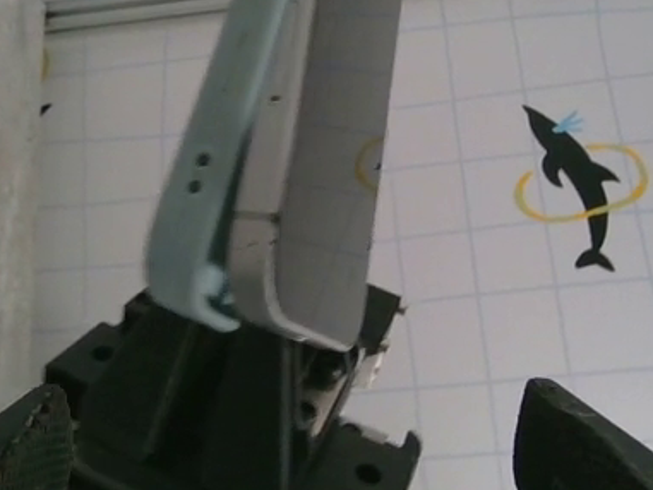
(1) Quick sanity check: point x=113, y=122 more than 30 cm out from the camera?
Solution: yes
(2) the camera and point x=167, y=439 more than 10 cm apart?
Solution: yes
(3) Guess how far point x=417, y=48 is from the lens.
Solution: 74.5 cm
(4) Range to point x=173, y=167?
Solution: 10.8 cm
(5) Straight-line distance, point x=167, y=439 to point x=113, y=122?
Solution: 65.6 cm
